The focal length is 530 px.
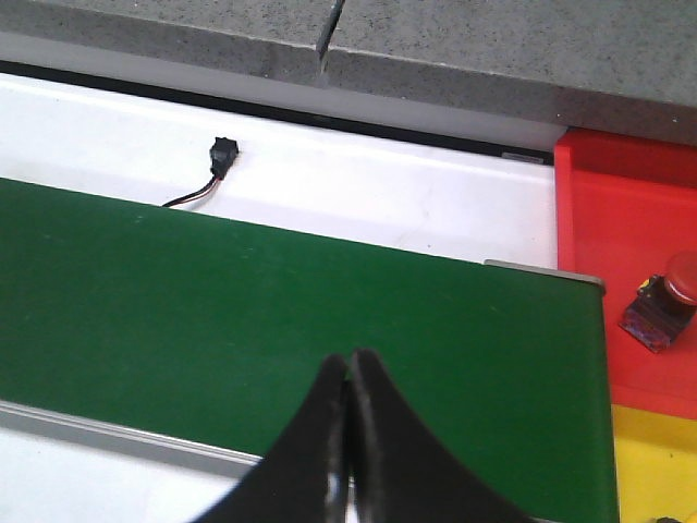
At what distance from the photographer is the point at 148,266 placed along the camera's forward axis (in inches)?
13.64

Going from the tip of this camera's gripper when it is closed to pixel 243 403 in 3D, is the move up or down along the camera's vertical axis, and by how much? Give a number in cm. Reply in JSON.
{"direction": "down", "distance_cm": 5.4}

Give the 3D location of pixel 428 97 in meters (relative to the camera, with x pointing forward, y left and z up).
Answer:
(0.461, -0.072, 0.130)

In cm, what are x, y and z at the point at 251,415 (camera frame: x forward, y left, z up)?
(29.6, 5.2, -9.1)

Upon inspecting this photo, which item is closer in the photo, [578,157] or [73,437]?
[73,437]

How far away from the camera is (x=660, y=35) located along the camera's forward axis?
47.1cm

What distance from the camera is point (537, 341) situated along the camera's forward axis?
12.87 inches

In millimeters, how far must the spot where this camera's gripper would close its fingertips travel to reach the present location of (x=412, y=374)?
203

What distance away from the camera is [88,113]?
0.52m

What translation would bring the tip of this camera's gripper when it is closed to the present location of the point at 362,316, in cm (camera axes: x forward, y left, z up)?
(21.5, -0.8, -1.0)

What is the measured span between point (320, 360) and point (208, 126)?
0.30 meters

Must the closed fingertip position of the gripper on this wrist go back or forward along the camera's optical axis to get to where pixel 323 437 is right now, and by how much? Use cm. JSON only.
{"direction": "back", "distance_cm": 3.7}

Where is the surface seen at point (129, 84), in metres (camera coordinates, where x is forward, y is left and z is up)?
(0.547, 0.219, 0.167)

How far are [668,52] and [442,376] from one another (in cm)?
35.4

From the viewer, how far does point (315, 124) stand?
1.729 ft

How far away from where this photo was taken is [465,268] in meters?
0.35

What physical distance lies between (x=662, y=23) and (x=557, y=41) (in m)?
0.11

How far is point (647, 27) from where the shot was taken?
477 millimetres

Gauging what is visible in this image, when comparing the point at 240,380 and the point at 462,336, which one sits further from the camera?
the point at 462,336

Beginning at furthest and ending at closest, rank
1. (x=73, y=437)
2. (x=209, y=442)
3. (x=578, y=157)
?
(x=578, y=157) → (x=73, y=437) → (x=209, y=442)

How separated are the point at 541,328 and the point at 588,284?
49 mm

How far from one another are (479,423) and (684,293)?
166mm

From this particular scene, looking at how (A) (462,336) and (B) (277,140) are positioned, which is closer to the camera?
(A) (462,336)

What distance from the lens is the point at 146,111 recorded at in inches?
20.78

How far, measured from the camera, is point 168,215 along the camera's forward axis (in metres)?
0.37

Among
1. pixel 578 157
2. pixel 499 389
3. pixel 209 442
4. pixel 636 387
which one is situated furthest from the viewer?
pixel 578 157

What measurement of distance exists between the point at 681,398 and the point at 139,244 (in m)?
0.39
